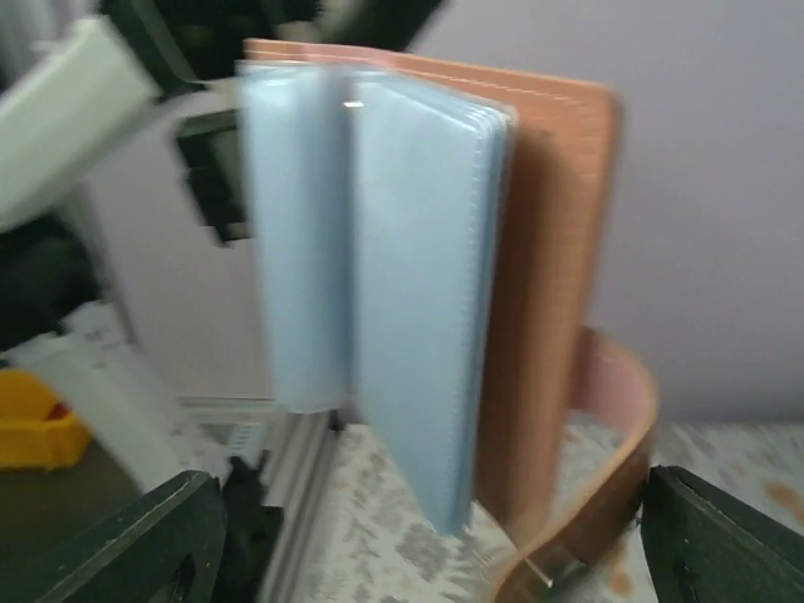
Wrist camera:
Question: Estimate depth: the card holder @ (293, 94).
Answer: Roughly 5 inches.

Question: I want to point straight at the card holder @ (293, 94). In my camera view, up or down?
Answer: Up, as the camera sees it.

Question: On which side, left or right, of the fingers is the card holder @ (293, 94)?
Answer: Left for the card holder @ (293, 94).

